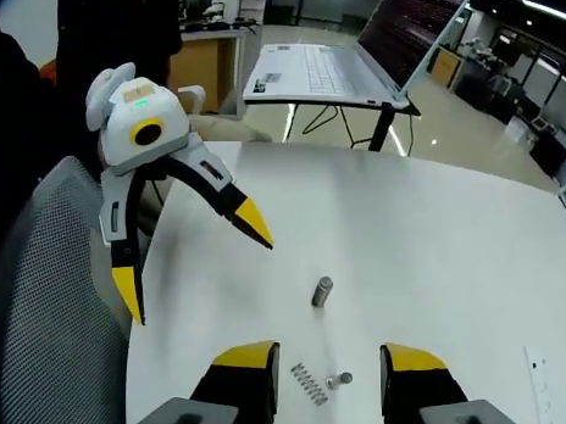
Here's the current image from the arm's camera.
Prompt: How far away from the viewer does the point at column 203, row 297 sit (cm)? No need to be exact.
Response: 29

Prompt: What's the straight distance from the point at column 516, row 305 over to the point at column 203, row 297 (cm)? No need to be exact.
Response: 50

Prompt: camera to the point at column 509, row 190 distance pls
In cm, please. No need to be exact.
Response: 50

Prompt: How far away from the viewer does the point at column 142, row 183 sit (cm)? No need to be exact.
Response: 21

